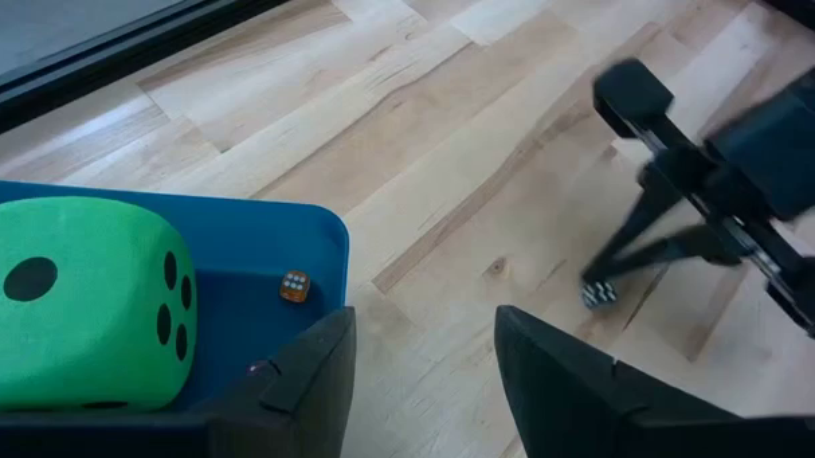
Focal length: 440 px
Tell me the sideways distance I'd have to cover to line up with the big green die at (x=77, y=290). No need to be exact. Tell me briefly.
For the big green die at (x=77, y=290): 12 centimeters left.
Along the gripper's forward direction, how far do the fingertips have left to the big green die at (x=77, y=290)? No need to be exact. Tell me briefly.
Roughly 5 centimeters ahead of the tips.
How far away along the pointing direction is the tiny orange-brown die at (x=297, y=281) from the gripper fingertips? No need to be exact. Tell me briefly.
About 12 centimeters.
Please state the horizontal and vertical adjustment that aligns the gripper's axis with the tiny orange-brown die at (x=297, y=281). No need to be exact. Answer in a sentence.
The alignment correction needed for the tiny orange-brown die at (x=297, y=281) in gripper coordinates is 6 centimeters left and 5 centimeters down.
